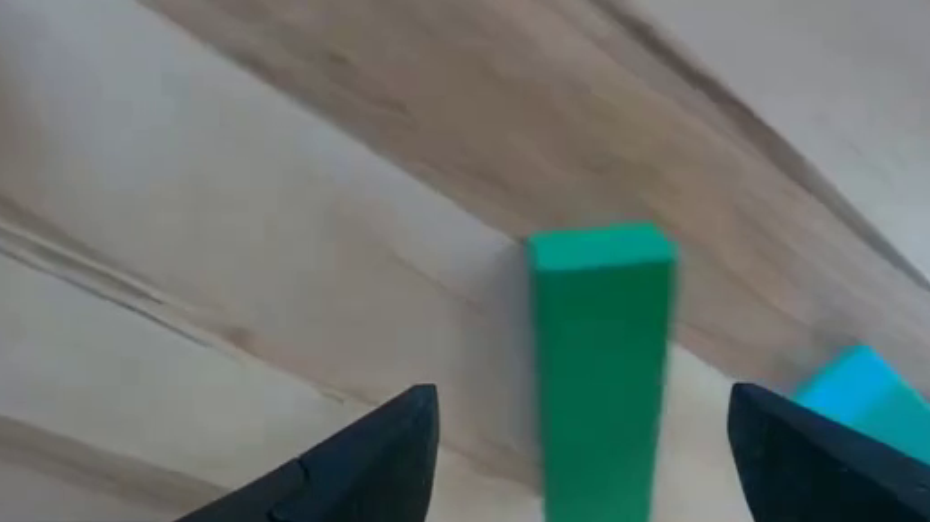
Euclidean distance to the green block at (x=599, y=378) from fingertips:
1 cm
